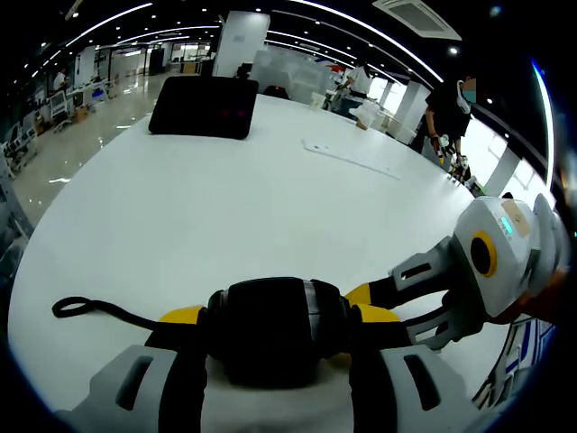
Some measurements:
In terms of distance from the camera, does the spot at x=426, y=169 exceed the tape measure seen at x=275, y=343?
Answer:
Yes
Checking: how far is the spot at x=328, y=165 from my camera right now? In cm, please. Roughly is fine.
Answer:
Maybe 39 centimetres.
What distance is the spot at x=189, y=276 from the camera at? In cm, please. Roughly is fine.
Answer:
Approximately 16 centimetres.
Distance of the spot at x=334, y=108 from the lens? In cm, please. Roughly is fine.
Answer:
About 259 centimetres.
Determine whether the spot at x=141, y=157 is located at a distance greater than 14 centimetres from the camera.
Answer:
Yes
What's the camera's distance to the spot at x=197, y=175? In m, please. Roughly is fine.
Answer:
It's about 0.26 metres away.
